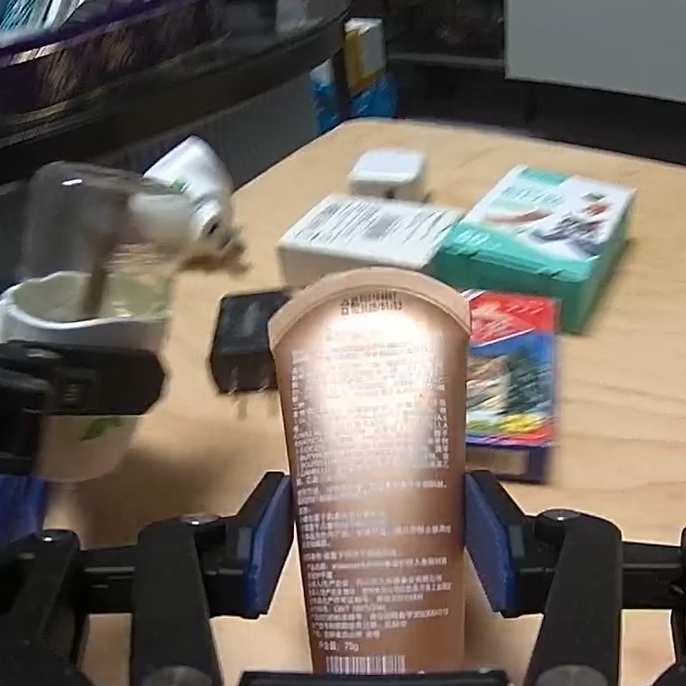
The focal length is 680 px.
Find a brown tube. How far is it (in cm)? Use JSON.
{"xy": [379, 462], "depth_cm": 12.4}
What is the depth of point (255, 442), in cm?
25.4
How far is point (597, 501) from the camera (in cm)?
21.8
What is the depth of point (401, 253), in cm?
30.7
